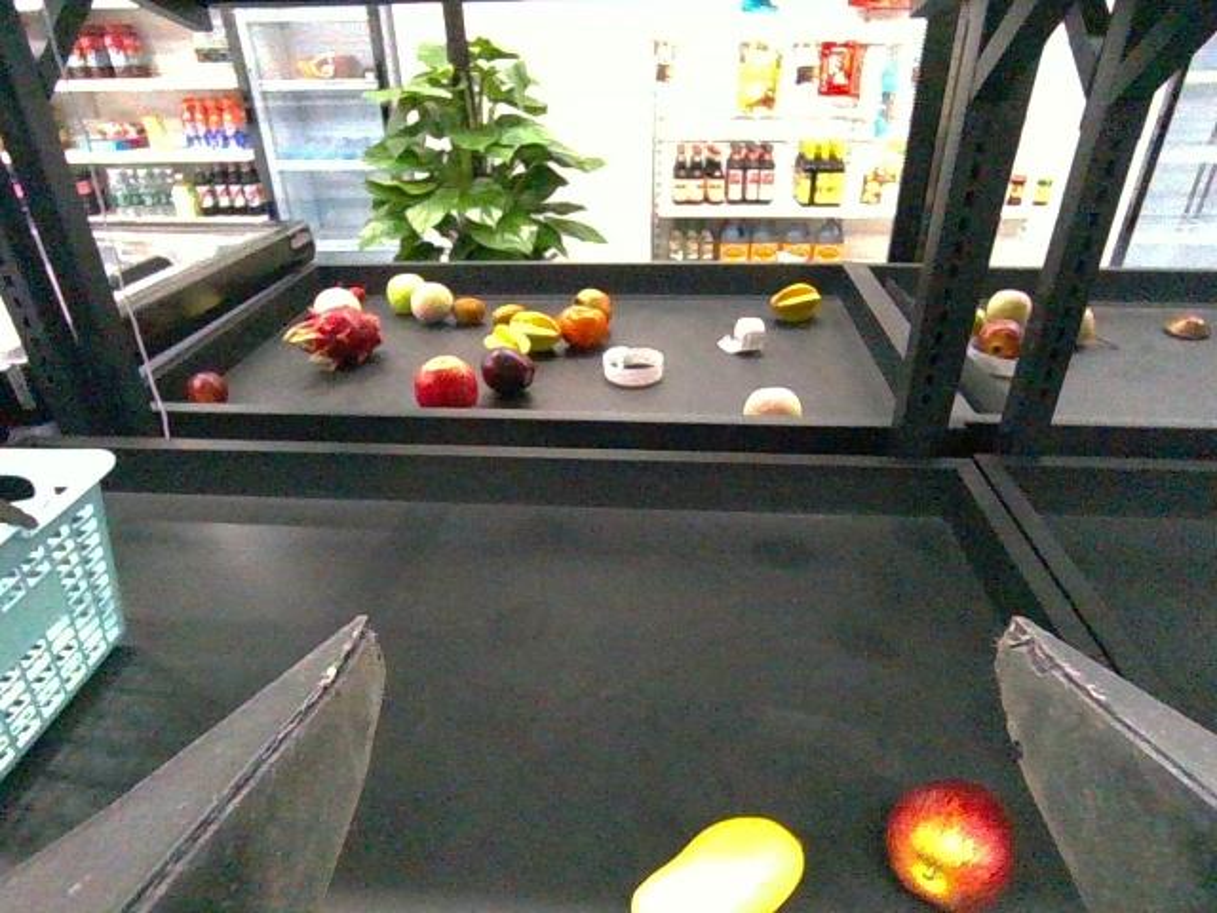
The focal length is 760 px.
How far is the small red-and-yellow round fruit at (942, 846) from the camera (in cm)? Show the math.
True span ~ 7.7 cm
Edge pixels: (887, 846), (1012, 846)
Apparent span = 1012 - 887 = 125 px
Depth = focal length * true span / apparent span = 760 * 7.7 / 125 = 46.8 cm
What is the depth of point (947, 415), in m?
0.872
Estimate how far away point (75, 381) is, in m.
0.964
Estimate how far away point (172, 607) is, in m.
0.767
